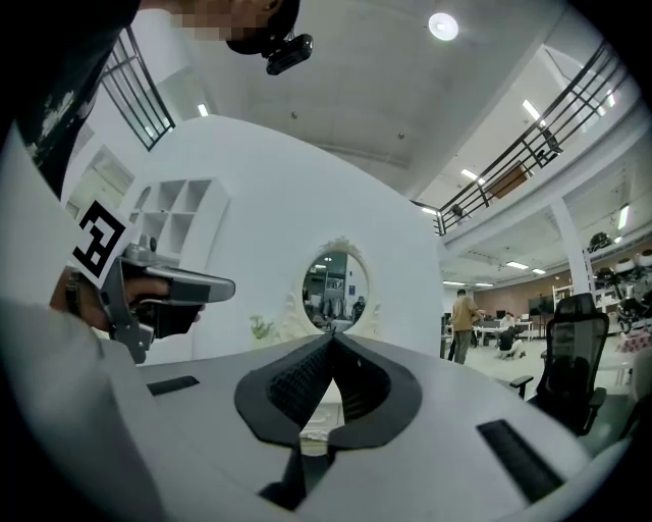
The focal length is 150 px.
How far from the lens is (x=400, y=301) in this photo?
3.400 ft

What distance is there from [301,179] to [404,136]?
4426 mm

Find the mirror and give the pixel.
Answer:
[333,290]

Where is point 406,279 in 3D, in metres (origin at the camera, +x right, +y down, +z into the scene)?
(0.590, 0.156, 1.092)

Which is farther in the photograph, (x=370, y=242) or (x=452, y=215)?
(x=452, y=215)

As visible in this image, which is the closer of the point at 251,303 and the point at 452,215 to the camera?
the point at 251,303

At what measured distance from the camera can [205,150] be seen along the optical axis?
1208 millimetres

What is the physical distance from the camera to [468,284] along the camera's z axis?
15.452ft

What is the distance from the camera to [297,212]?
111.9 cm

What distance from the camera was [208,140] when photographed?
49.37 inches

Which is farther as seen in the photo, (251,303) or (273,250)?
(273,250)

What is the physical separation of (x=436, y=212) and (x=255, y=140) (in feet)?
14.24

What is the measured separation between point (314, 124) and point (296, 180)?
13.350 feet

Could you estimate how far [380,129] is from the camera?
3.53 meters

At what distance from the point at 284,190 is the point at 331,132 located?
420.9cm

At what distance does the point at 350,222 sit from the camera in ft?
3.78

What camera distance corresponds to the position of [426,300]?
1.08 m

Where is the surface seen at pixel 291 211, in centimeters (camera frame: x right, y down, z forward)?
(-28.3, -36.1, 111.7)
